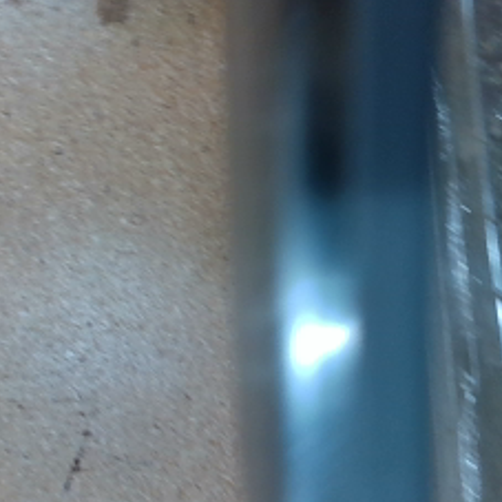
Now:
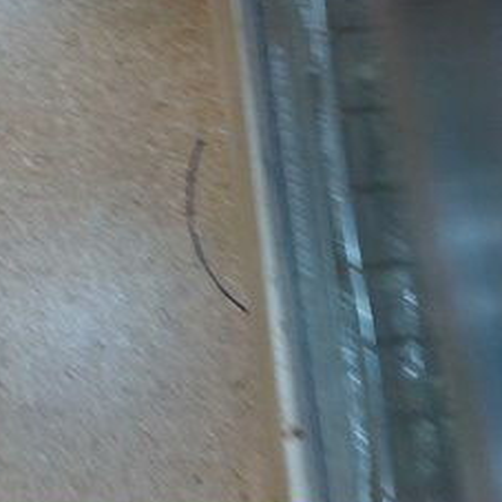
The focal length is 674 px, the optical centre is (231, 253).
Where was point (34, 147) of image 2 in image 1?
[130, 205]
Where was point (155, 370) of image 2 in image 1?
[240, 422]
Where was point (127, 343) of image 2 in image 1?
[213, 396]
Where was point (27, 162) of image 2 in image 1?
[123, 220]
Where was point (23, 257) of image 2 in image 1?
[116, 312]
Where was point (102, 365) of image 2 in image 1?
[189, 418]
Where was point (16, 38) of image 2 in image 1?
[116, 99]
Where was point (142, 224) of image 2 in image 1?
[231, 280]
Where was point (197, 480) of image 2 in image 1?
out of view
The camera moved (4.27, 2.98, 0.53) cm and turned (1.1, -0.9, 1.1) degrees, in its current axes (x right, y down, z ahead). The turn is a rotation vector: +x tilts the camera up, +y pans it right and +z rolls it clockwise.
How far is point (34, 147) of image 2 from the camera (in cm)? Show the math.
Match in image 1: (130, 205)
Lens distortion: small
Corrected for the turn = (130, 205) rotated by (-1.1, 0.9, -1.1) degrees = (140, 220)
Disparity in x = 140 - 34 = 106 px
Pixels from centre = 140 - 231 = -91 px
Depth = (focal length * move right - pixels from centre * move ahead) / disparity = (674 * 4.27 - (-91) * 0.53) / 106 = (2877.98 - (-48.23)) / 106 = 2926.21 / 106 = 27.6 cm
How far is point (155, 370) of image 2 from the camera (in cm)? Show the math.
Match in image 1: (240, 422)
Lens distortion: small
Corrected for the turn = (240, 422) rotated by (-1.1, 0.9, -1.1) degrees = (254, 436)
Disparity in x = 254 - 155 = 99 px
Pixels from centre = 254 - 231 = 23 px
Depth = (focal length * move right - pixels from centre * move ahead) / disparity = (674 * 4.27 - 23 * 0.53) / 99 = (2877.98 - 12.19) / 99 = 2865.79 / 99 = 28.9 cm
